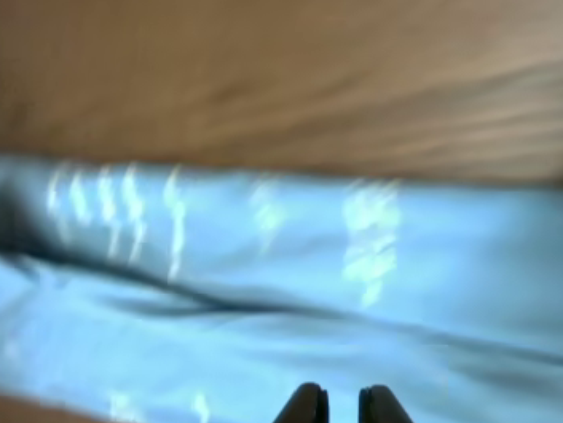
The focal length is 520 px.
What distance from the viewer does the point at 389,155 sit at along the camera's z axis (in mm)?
235

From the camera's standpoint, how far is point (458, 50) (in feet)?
0.686

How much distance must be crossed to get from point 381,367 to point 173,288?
0.135 metres

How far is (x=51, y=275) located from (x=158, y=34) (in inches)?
7.18

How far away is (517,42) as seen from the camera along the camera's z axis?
0.643 ft

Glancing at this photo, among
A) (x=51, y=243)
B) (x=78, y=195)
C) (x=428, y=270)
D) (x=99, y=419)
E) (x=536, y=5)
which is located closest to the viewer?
(x=536, y=5)

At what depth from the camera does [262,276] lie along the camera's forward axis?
28.3cm

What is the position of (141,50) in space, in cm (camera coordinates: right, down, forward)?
(-7.9, -9.2, 30.7)

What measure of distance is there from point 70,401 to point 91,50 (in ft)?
0.870

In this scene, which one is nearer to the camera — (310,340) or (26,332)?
(310,340)

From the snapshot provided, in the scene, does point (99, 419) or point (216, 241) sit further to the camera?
point (99, 419)

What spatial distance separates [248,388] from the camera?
1.024 ft

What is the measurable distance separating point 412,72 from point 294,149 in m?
0.071

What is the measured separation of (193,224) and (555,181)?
18.9cm

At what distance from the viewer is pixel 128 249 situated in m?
0.330

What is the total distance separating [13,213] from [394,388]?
0.285 metres

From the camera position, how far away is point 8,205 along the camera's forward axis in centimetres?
38.1

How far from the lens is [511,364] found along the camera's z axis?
0.733 feet

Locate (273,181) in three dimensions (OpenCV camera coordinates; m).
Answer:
(-0.003, -0.015, 0.268)

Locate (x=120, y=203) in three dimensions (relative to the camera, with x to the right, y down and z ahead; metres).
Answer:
(-0.095, -0.005, 0.322)

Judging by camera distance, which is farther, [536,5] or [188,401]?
[188,401]

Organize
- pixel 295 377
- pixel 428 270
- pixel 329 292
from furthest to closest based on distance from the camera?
pixel 295 377 → pixel 329 292 → pixel 428 270

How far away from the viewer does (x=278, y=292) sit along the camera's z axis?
11.09 inches
